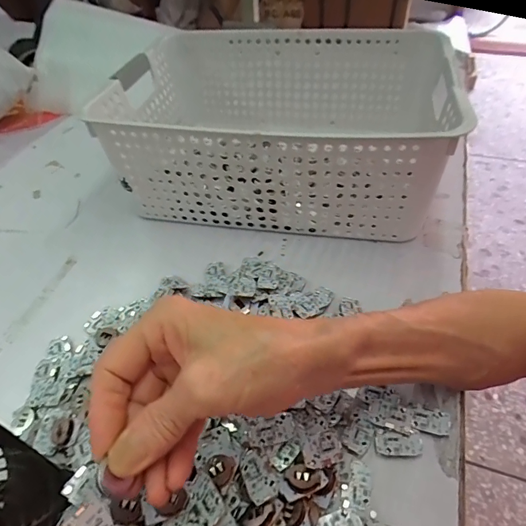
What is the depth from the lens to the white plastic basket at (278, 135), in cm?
44.9
